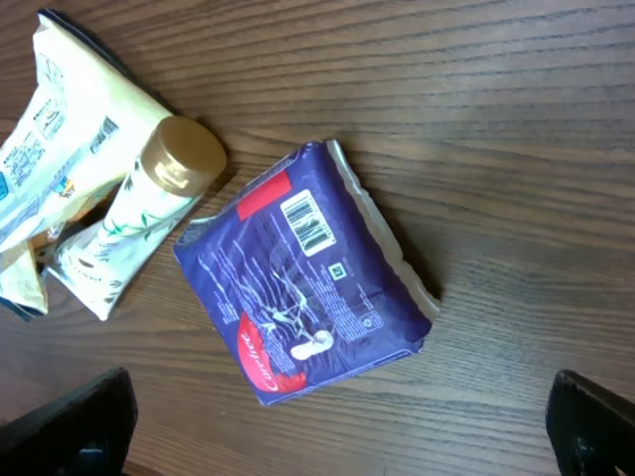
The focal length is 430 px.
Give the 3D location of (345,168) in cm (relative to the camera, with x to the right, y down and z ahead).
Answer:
(1.6, -3.9, 24.0)

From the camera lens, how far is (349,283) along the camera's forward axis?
0.231 meters

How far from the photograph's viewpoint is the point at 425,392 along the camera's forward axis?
29.5 centimetres

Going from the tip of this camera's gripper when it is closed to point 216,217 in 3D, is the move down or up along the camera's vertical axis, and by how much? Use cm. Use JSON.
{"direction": "up", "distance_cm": 4.7}

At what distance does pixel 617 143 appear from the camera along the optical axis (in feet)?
0.690

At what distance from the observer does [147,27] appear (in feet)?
0.991

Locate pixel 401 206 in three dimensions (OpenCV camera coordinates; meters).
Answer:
(0.053, -0.019, 0.265)

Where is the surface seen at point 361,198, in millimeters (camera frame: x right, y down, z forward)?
(26, -22, 244)

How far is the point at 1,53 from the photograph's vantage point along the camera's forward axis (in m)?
0.364

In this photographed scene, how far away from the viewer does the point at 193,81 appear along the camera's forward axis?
29.9 centimetres

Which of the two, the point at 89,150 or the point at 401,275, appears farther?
the point at 89,150

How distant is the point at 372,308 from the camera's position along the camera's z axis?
231 mm

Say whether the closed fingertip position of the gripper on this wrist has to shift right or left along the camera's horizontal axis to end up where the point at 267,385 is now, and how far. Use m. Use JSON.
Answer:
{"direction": "left", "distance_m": 0.035}

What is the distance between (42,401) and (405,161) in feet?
1.601

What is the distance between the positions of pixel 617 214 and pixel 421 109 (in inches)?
4.73

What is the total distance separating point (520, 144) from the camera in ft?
0.750

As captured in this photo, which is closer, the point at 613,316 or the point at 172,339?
the point at 613,316

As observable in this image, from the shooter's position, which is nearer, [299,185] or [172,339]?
[299,185]

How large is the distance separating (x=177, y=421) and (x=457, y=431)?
259mm

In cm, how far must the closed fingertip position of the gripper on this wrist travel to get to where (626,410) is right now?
5.4

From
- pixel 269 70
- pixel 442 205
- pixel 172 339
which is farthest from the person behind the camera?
pixel 172 339

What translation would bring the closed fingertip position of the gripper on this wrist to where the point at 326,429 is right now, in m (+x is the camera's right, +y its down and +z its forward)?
(0.003, 0.117, 0.246)

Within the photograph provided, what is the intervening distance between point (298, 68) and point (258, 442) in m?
0.306

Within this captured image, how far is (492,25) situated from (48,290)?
0.443m

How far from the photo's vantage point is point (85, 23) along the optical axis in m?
0.322

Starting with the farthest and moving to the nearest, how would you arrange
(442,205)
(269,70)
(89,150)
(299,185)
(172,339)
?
(172,339) → (89,150) → (269,70) → (442,205) → (299,185)

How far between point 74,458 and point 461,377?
25.2 cm
